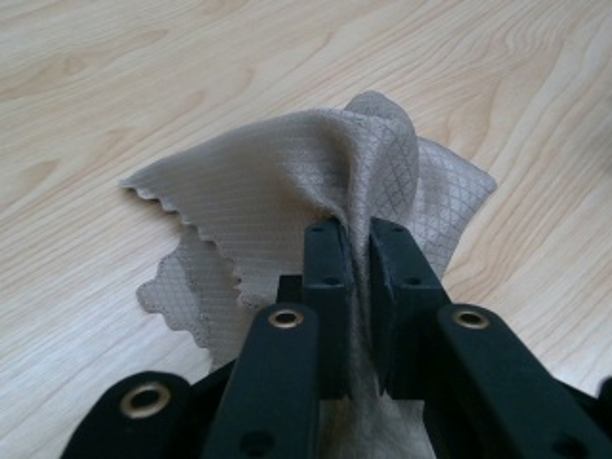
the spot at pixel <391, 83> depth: 25.0 centimetres
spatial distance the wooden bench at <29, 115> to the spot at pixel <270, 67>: 13.0 centimetres
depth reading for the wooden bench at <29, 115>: 21.0 centimetres
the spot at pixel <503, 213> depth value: 20.8 centimetres
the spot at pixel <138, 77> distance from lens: 23.1 centimetres
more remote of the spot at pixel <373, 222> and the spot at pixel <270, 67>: the spot at pixel <270, 67>
